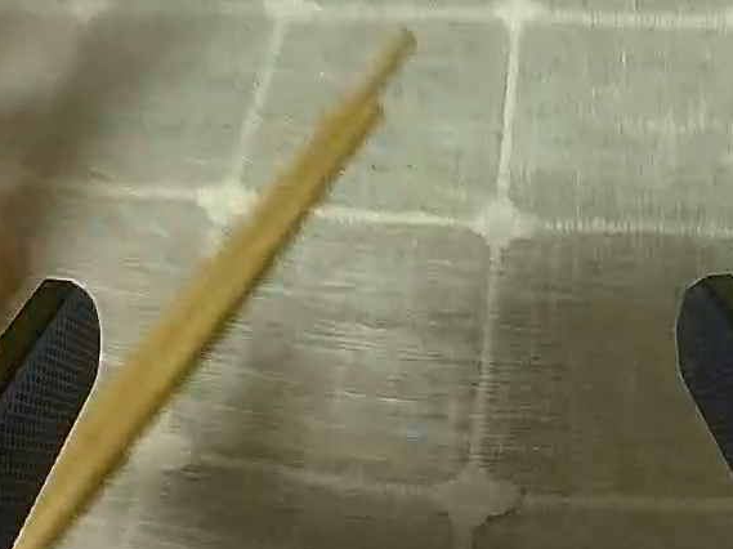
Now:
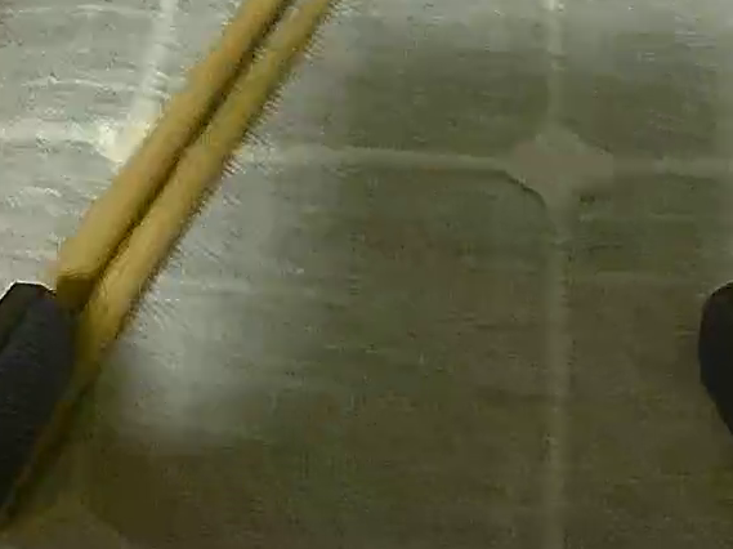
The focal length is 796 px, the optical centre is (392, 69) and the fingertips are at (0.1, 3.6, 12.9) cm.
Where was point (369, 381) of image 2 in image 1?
[365, 351]
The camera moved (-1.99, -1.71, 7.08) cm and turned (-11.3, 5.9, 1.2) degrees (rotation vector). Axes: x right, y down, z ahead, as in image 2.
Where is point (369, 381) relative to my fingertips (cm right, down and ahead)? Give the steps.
Same point in image 1: (365, 351)
Lens distortion: large, but it mostly cancels out here
Without the rotation = (365, 351) rotated by (11.3, -5.9, -1.2) degrees = (289, 187)
Disparity in y = 187 - 381 = -194 px
Pixels from centre = 187 - 69 = 118 px
Depth = (focal length * move down - pixels from centre * move ahead) / disparity = (796 * (-1.71) - 118 * 7.08) / (-194) = (-1361.16 - 835.44) / (-194) = -2196.6 / (-194) = 11.3 cm
Right of the camera ≈ -0.3 cm
Down from the camera ≈ 4.7 cm
From the fingertips = (right, down, depth) - fingertips = (-0.3, 4.7, 11.3) - (0.1, 3.6, 12.9) = (-0.4, 1.1, -1.6) cm
Between the fingers? yes
